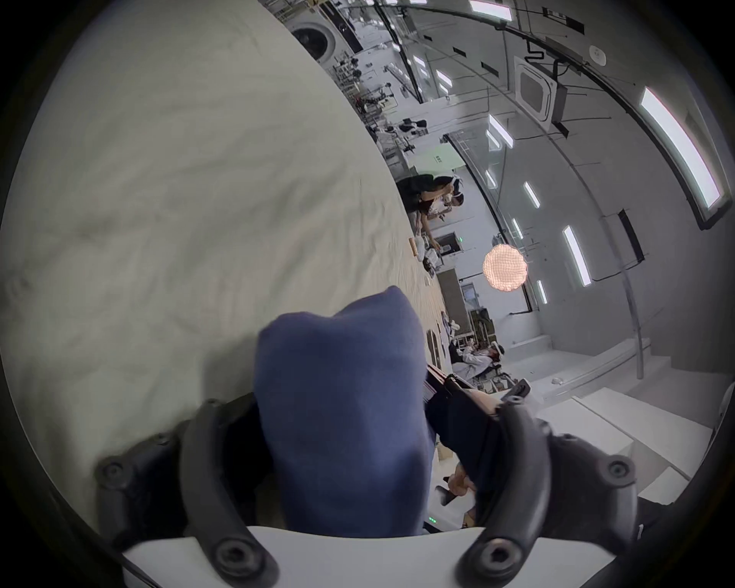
Is the surface at (512, 268) less than 5.4 metres away from where the picture was taken?
=> yep
How far from the camera would you say the surface at (452, 126) is, in metres?
=> 5.39 metres
Does the surface at (411, 214) appear deeper in the image than the surface at (294, 135)?
=> yep
In the actual world, the surface at (303, 138) is how far from the surface at (458, 155), in metres?
=> 5.95 metres
Looking at this photo, what's the depth of the surface at (458, 155), in metres?
=> 4.50 metres
What is the depth value of the surface at (494, 241), in metres?
=> 7.81 metres
